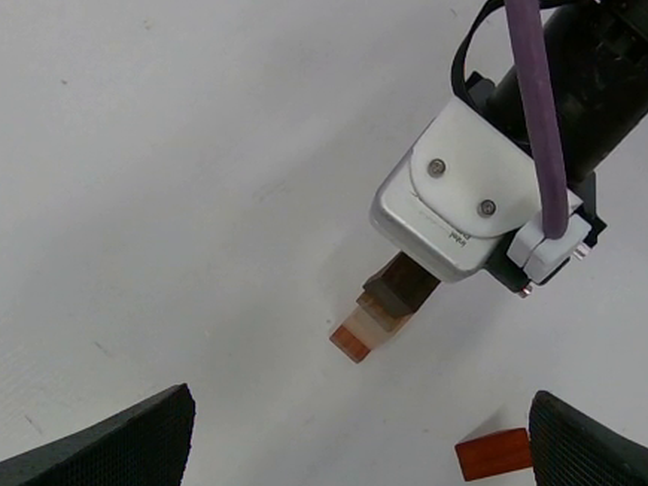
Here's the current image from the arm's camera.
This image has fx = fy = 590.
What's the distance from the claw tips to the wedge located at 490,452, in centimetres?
About 31.4 centimetres straight-line.
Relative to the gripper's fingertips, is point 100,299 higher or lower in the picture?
In the picture, point 100,299 appears higher than the gripper's fingertips.
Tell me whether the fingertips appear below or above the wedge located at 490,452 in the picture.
The fingertips appear above the wedge located at 490,452 in the picture.
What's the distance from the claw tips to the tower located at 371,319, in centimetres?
About 24.1 centimetres straight-line.
